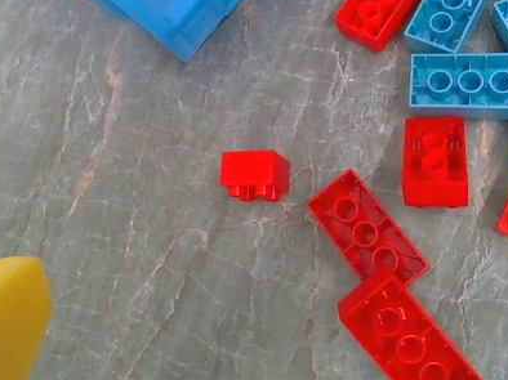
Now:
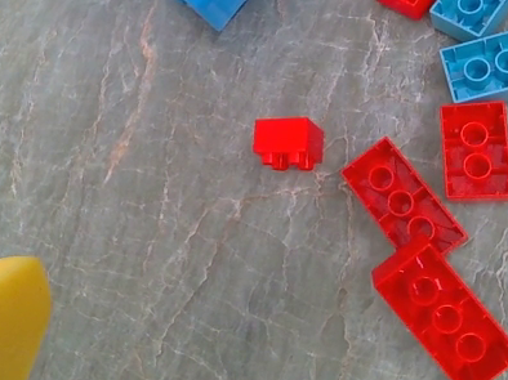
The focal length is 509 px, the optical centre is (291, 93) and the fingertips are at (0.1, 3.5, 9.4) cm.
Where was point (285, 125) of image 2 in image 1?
[252, 157]
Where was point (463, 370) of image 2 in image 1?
out of view
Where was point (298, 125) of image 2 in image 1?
[264, 157]
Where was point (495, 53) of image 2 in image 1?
[462, 70]
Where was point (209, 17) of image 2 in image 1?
[176, 49]
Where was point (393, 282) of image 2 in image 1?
[359, 314]
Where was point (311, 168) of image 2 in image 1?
[277, 198]
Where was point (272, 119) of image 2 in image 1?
[239, 152]
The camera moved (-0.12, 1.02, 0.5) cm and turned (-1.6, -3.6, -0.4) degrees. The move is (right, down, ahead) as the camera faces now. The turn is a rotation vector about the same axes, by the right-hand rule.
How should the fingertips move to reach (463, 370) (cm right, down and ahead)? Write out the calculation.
In image 1: out of view, so can't triangulate
Depth ≈ 22.0 cm
Right of the camera = (x - centre x) × depth / focal length = (463 - 291) × 22.0 / 509 = 7.4 cm
Down from the camera = (y - centre y) × depth / focal length = (370 - 93) × 22.0 / 509 = 12.0 cm
Offset = (right, down, depth) - fingertips = (7.4, 12.0, 22.0) - (0.1, 3.5, 9.4) = (7.3, 8.5, 12.6) cm
If I closed now, would that point be between the fingertips? no
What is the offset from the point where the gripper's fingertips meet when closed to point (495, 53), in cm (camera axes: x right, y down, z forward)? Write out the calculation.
In image 1: (462, 70)
Lens distortion: small
Corrected for the turn = (462, 70) rotated by (1.6, 3.6, 0.4) degrees = (499, 56)
Parallax in x = 499 - 495 = 4 px, too small to triangulate
Depth ≈ 27.3 cm
Right of the camera = (x - centre x) × depth / focal length = (495 - 291) × 27.3 / 509 = 10.9 cm
Down from the camera = (y - centre y) × depth / focal length = (53 - 93) × 27.3 / 509 = -2.1 cm
Offset = (right, down, depth) - fingertips = (10.9, -2.1, 27.3) - (0.1, 3.5, 9.4) = (10.8, -5.6, 17.9) cm
If I closed now, would that point be between the fingertips? no
